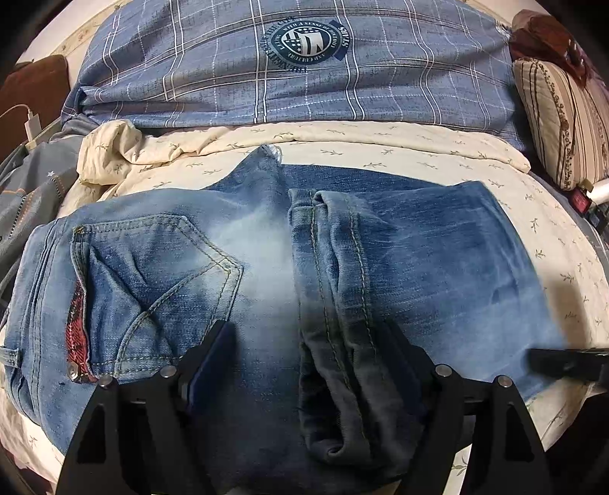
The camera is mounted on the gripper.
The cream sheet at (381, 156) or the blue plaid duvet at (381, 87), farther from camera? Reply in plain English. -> Of the two, the cream sheet at (381, 156) and the blue plaid duvet at (381, 87), the farther is the blue plaid duvet.
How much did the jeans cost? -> Can't tell from the photo.
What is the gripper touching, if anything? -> It seems to be touching the blue jeans.
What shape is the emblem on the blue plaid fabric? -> The emblem has a round center.
